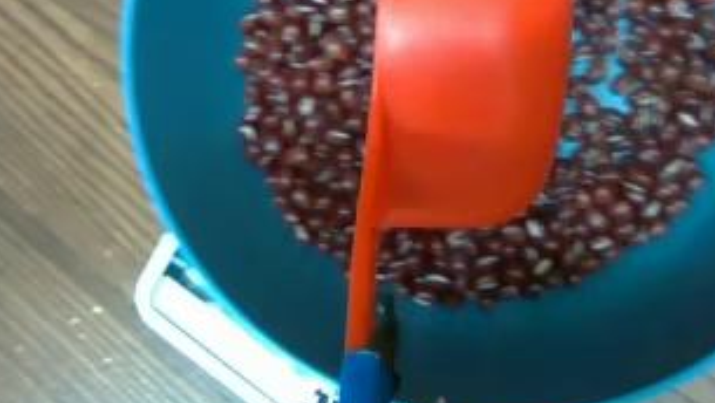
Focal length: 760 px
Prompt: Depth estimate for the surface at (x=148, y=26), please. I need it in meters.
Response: I'd say 0.185 meters.

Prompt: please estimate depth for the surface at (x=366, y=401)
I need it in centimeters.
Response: It's about 8.2 centimeters away.

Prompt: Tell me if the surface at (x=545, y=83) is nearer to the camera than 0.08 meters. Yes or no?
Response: no

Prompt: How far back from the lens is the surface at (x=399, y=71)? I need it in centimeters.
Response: 11.4 centimeters from the camera.

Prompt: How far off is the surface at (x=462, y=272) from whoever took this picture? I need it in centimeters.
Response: Approximately 20.9 centimeters.

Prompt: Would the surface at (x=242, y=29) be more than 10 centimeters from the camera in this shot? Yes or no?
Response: yes

